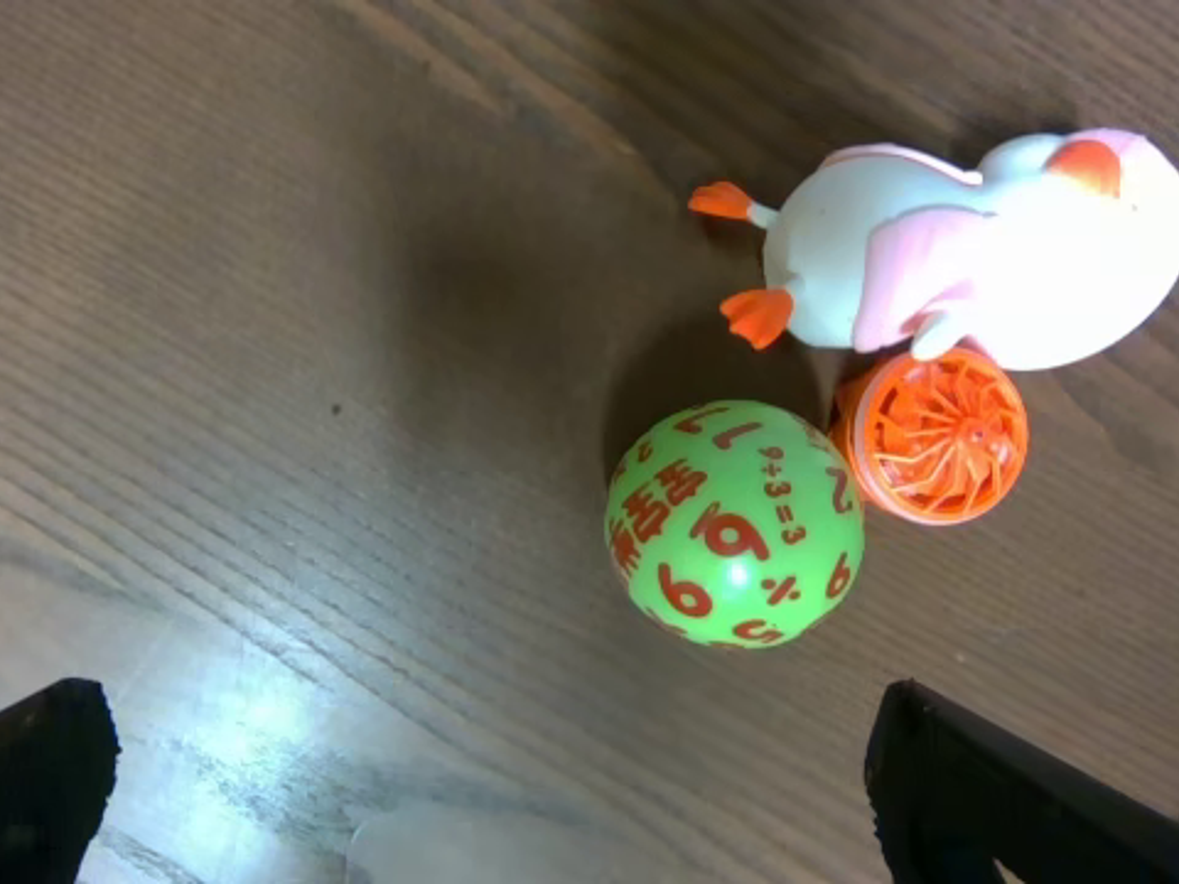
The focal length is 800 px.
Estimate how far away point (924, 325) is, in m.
0.205
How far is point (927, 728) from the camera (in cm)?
8.1
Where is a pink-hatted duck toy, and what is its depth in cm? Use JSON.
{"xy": [1015, 256], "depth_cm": 20.7}
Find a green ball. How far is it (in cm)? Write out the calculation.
Pixel: (735, 511)
Edge pixels: (618, 565), (853, 486)
Apparent span = √((853 − 618)² + (565 − 486)²) = 248 px
Actual span ≈ 6.0 cm
Distance = focal length × actual span ÷ apparent span = 800 × 6.0 ÷ 248 = 19.4 cm
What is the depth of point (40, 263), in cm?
23.8
